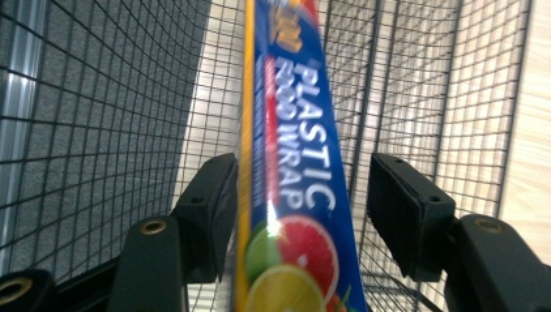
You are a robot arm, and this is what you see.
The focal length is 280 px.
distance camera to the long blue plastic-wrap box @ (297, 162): 0.08 metres
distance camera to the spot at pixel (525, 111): 0.32 metres
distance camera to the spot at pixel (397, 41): 0.31 metres
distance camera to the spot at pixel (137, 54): 0.68 metres
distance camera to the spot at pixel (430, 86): 0.31 metres
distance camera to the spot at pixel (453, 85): 0.31 metres
